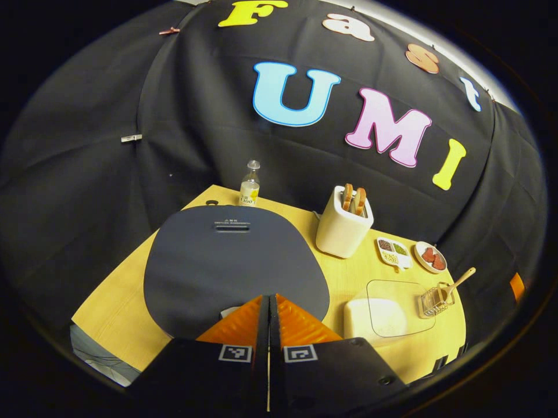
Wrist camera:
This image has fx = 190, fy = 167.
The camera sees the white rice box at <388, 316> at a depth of 33.0 centimeters.
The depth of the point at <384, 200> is 73.6 centimeters.
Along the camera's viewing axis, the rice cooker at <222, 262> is 19.4 centimeters out.
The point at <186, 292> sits 15.1 centimeters from the camera.
